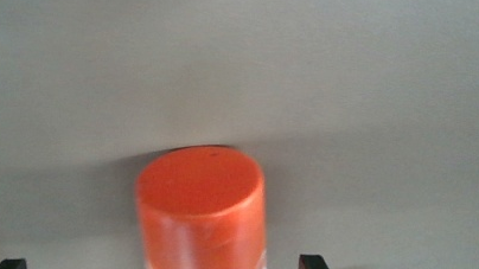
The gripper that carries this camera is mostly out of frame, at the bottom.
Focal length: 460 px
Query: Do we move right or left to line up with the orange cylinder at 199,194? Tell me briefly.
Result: Going by the photo, right.
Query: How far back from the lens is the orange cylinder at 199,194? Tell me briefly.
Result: 15.9 centimetres.
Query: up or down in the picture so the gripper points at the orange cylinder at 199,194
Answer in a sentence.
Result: Shift up, then it points at the orange cylinder at 199,194.
